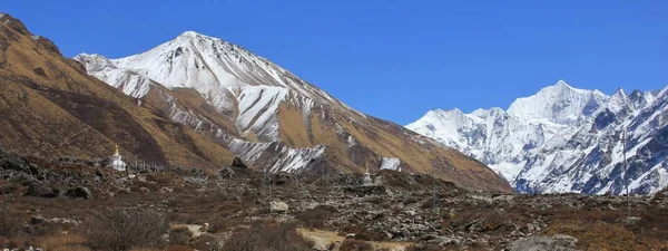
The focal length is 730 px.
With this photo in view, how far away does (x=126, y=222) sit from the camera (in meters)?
23.0

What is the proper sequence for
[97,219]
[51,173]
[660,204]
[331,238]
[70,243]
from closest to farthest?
[70,243]
[97,219]
[331,238]
[660,204]
[51,173]

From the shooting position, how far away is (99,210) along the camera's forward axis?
40.8m

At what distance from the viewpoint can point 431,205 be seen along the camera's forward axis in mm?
50625

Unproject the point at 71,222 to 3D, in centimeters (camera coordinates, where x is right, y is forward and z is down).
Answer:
(-1164, 3250, 430)

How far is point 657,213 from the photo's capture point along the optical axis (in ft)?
112

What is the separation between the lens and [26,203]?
4347cm

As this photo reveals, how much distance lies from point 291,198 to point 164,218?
33.1m

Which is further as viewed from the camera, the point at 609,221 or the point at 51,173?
the point at 51,173

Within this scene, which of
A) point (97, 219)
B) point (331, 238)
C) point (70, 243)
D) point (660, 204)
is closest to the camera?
point (70, 243)

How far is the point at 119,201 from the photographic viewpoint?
5022 cm

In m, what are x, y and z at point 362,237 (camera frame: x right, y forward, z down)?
(1.27, 32.81, 4.99)

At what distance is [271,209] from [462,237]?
56.7 feet

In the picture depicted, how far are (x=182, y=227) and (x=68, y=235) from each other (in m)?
8.02

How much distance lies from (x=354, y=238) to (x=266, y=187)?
40.4 m

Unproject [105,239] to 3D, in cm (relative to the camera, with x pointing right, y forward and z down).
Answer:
(-709, 2270, 352)

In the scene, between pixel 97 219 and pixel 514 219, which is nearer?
pixel 97 219

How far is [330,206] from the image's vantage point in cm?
4784

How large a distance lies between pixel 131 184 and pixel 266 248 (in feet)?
140

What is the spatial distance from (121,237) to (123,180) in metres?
45.1

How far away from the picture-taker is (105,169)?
7388 cm

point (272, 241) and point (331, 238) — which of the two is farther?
point (331, 238)

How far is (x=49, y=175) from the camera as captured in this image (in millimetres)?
63562
